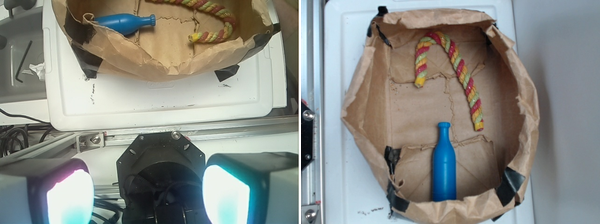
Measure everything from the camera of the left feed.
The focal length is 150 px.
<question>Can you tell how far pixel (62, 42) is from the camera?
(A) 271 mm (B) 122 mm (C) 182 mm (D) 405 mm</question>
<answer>A</answer>
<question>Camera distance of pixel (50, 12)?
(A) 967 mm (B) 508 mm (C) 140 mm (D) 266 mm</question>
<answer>D</answer>
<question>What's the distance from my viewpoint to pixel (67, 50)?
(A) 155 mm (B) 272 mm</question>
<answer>B</answer>
